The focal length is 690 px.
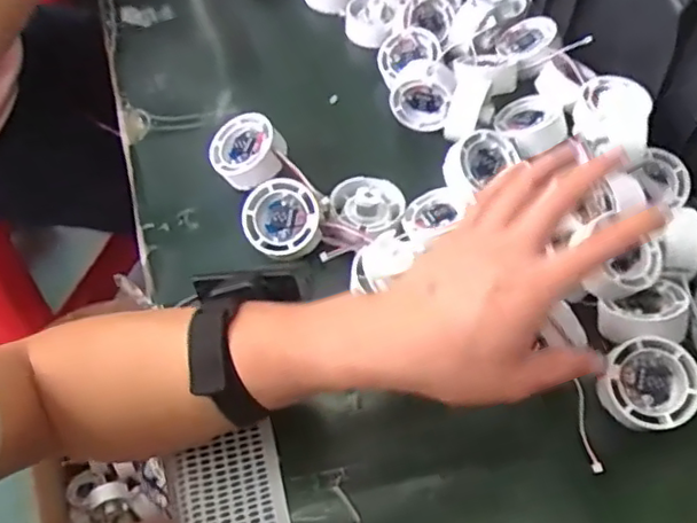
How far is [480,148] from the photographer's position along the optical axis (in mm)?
531

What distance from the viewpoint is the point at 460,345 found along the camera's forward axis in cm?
33.3

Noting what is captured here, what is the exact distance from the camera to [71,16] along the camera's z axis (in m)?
1.02

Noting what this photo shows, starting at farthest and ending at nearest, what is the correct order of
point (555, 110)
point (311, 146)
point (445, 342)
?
point (311, 146) → point (555, 110) → point (445, 342)

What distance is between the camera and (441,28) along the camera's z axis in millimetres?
623

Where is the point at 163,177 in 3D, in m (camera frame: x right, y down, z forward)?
(-0.146, -0.066, 0.547)

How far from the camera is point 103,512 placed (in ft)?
3.15

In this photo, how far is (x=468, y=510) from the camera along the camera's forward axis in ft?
1.31

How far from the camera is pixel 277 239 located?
48.7cm

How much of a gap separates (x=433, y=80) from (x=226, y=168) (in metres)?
0.18

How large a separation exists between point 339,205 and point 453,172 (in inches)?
3.47

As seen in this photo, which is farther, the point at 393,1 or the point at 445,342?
the point at 393,1

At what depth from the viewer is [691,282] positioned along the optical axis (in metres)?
0.47

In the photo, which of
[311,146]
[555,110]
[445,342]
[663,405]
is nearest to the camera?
[445,342]

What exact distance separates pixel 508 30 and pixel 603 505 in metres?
0.42

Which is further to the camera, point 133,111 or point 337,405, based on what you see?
point 133,111

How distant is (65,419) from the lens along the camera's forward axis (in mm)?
399

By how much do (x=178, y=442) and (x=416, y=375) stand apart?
157 mm

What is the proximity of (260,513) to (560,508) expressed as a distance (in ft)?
0.56

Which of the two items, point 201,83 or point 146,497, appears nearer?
point 201,83

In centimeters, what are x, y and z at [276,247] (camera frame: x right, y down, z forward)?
(-5.0, -1.0, 48.7)

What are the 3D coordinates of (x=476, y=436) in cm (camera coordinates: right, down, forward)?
(7.9, 10.8, 42.8)

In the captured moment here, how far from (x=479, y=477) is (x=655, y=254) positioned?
0.18 m
